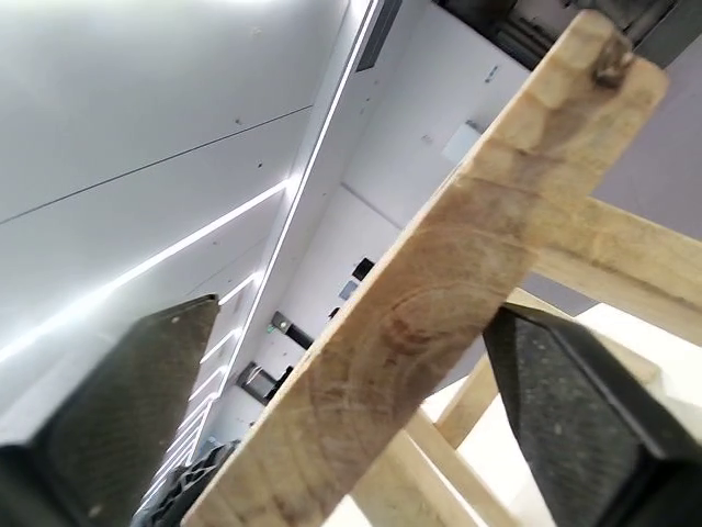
Operator: Depth estimate for the surface at (548, 91), please. Measure in metres.
Robot: 0.074 m
Operator: Depth estimate for the surface at (531, 315), please. Measure in metres.
Robot: 0.074 m
Operator: Could you tell me how far apart the surface at (531, 315) and the surface at (513, 215) really are in metres?
Robot: 0.023 m
Operator: Distance of the surface at (513, 215) from the lens in metres?
Robot: 0.077 m
Operator: I need to know if the surface at (493, 333) is closer than 0.05 m to the camera. (Y/N)
Robot: N
Operator: camera to the surface at (347, 491) distance pls
Measure in metres.
Robot: 0.080 m
Operator: How long would a straight line from the surface at (593, 226) to the surface at (493, 333) be in metres?
Robot: 0.046 m
